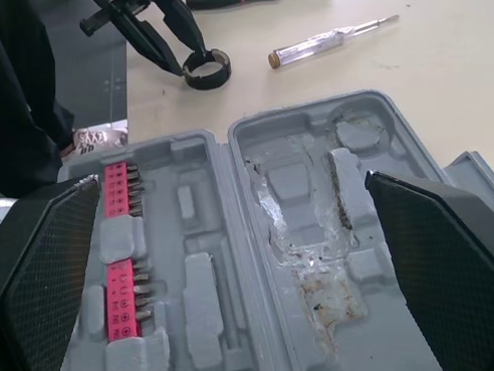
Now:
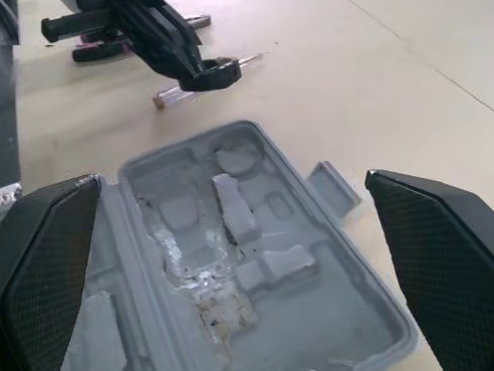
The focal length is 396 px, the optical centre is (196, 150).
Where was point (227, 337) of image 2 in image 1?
[331, 325]
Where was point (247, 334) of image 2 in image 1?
[354, 326]
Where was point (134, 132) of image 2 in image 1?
[245, 89]
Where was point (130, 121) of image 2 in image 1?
[241, 77]
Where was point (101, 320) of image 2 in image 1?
[200, 280]
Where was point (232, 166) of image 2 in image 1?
[353, 140]
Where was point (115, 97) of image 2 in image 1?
[228, 50]
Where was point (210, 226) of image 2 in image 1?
[322, 203]
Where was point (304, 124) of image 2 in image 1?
[444, 102]
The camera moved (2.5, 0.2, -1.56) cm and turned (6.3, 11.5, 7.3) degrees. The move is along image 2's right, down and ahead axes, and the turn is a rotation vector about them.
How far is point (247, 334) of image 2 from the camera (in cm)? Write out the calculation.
Same point in image 1: (354, 326)
Lens distortion: small
Corrected for the turn = (354, 326) rotated by (-6.3, -11.5, -7.3) degrees = (297, 351)
Parallax in x = 297 - 247 = 50 px
Pixels from centre = 297 - 196 = 101 px
Depth = (focal length * move right - pixels from centre * move ahead) / parallax = (396 * 2.5 - 101 * (-1.56)) / 50 = (990 - (-157.56)) / 50 = 1147.56 / 50 = 23.0 cm
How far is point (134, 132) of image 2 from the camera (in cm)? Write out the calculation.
Same point in image 1: (245, 89)
Lens distortion: small
Corrected for the turn = (245, 89) rotated by (-6.3, -11.5, -7.3) degrees = (160, 133)
Parallax in x = 160 - 134 = 26 px
Pixels from centre = 160 - 196 = -36 px
Depth = (focal length * move right - pixels from centre * move ahead) / parallax = (396 * 2.5 - (-36) * (-1.56)) / 26 = (990 - 56.16) / 26 = 933.84 / 26 = 35.9 cm
